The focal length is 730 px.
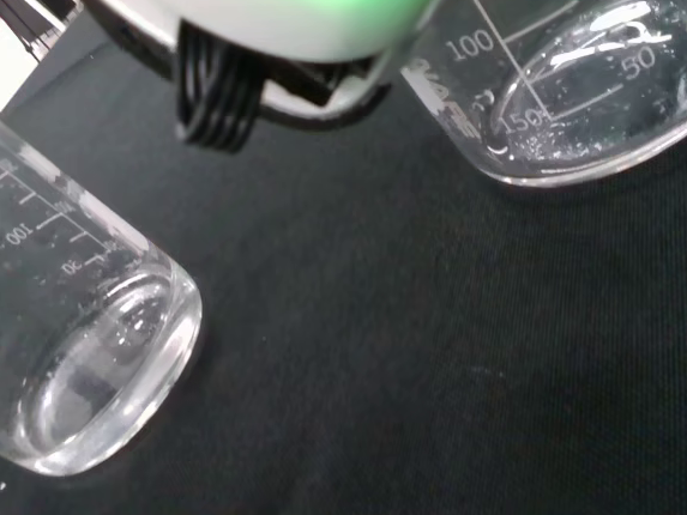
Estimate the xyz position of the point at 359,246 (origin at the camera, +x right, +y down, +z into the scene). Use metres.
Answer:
(0.004, -0.003, 0.173)

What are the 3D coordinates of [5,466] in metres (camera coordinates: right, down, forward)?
(-0.095, 0.059, 0.210)

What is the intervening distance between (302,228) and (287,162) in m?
0.038

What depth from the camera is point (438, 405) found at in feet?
0.421

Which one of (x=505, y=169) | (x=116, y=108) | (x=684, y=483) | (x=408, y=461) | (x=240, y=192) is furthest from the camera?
(x=116, y=108)

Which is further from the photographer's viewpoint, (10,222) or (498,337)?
(10,222)

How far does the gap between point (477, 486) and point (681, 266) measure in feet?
0.155

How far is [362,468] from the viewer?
0.130m

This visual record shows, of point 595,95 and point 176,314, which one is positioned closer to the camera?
point 595,95

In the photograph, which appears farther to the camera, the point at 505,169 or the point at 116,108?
the point at 116,108

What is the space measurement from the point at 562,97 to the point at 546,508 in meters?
0.073

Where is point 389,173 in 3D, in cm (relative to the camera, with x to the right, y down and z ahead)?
(1.2, -2.2, 18.5)

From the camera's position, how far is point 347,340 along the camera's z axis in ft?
0.506

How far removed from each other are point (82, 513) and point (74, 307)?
4.8cm

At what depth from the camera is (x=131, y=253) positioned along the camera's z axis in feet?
0.619

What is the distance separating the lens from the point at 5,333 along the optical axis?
0.561 ft

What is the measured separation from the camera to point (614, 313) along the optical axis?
118 millimetres

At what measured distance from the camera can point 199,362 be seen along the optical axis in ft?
0.601

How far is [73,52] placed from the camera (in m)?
0.559

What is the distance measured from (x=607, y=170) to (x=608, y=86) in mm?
16

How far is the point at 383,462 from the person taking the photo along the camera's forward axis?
0.420 ft

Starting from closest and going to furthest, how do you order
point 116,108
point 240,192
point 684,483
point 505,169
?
point 684,483 → point 505,169 → point 240,192 → point 116,108
